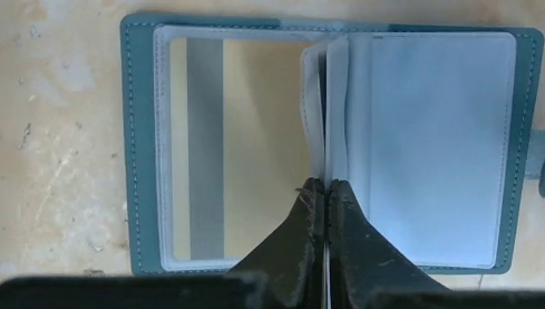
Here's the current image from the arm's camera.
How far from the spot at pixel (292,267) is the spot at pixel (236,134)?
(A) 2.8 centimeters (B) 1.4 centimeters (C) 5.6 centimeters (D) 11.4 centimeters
D
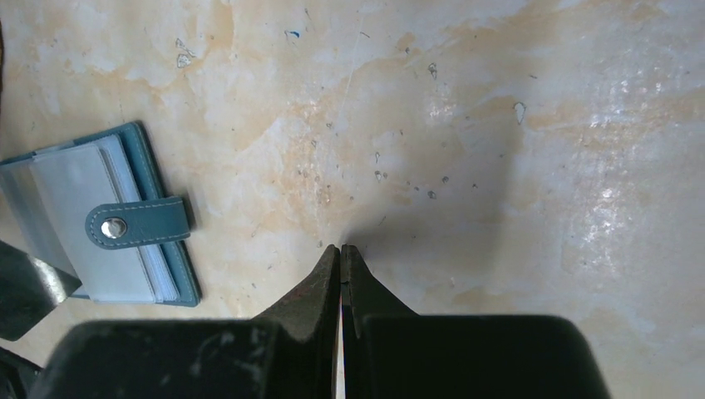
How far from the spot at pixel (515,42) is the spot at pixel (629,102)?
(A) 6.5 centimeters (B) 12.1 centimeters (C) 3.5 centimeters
C
